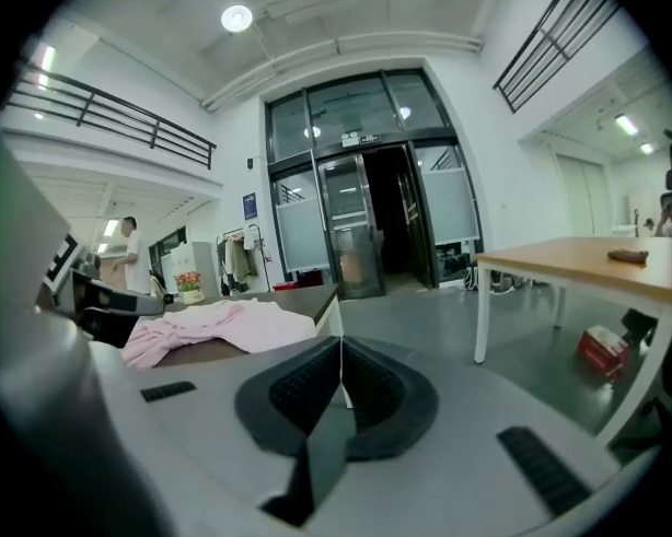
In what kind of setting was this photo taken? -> It was taken indoors, in a large white-walled room with a high ceiling and railed upper levels.
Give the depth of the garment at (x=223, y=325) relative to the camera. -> Approx. 0.39 m.
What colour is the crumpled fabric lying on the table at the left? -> Light pink
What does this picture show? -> A wide-angle view from a gripper shows a high-ceilinged indoor room with a pink garment on a dark table, a wooden-topped table on the right, and a tall glass doorway in the back wall.
